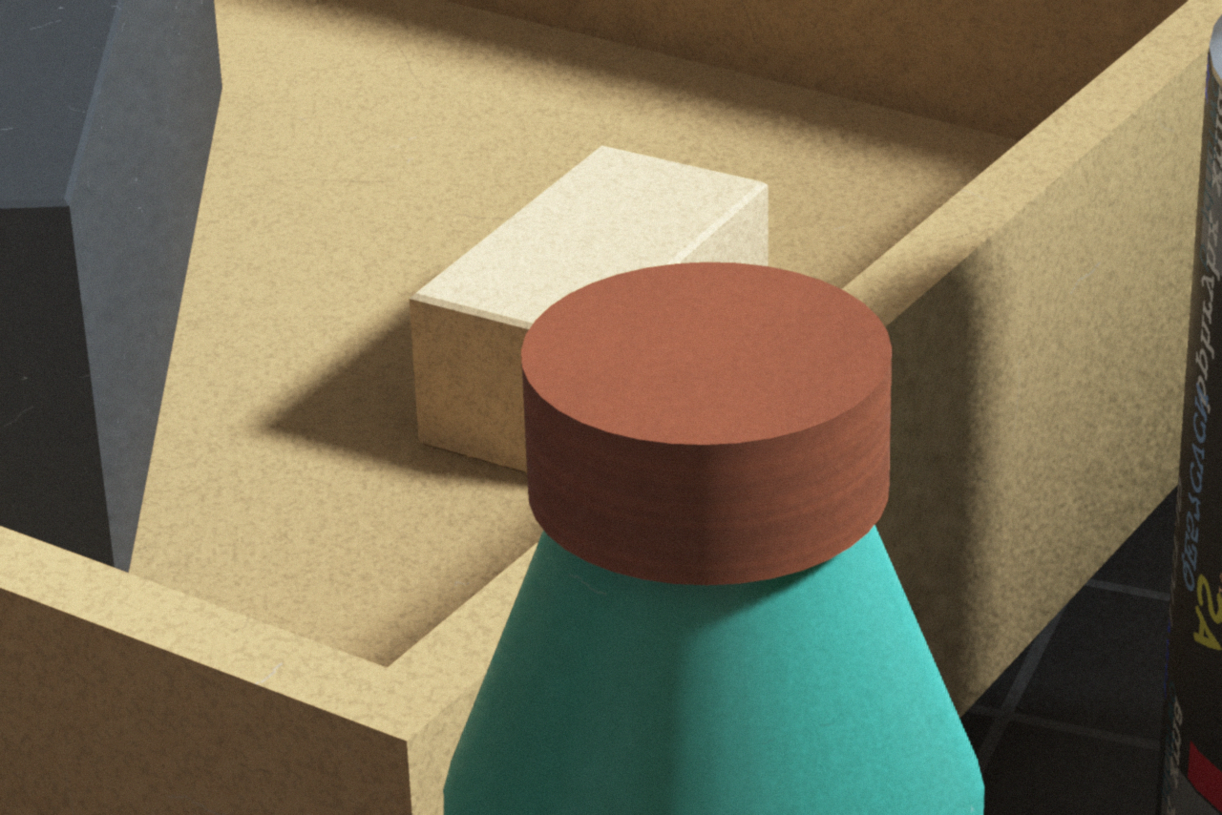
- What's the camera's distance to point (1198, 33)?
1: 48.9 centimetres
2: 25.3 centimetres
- 1
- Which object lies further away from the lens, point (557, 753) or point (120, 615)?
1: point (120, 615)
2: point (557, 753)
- 1
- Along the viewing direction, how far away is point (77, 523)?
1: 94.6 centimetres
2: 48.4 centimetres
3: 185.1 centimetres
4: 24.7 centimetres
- 2
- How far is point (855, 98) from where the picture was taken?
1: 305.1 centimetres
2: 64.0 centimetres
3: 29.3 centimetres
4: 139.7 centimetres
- 2
